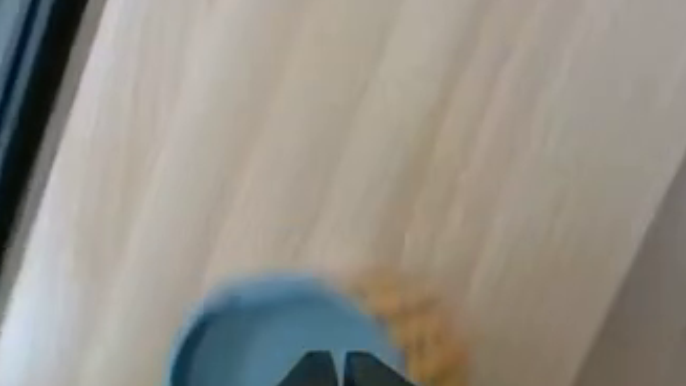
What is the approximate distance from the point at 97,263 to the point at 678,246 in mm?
198

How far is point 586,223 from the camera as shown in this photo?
0.620 feet

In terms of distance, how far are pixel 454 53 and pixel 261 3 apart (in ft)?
0.223

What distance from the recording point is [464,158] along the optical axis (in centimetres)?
20.2

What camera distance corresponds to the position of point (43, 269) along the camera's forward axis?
25.7cm

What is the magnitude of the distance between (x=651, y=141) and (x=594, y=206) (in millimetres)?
21

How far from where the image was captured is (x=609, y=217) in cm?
18.7

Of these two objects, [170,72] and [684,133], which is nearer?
[684,133]

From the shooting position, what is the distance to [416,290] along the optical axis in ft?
0.666

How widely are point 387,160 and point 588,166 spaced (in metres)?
0.056

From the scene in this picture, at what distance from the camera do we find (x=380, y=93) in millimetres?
212

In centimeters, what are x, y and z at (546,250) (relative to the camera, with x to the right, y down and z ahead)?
(5.5, 1.6, 19.2)

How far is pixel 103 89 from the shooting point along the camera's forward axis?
25.1 centimetres

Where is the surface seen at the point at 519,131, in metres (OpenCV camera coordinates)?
(0.048, -0.017, 0.197)

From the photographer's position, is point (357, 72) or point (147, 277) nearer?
point (357, 72)

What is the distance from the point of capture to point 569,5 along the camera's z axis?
19.6cm

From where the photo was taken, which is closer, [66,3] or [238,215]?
[238,215]
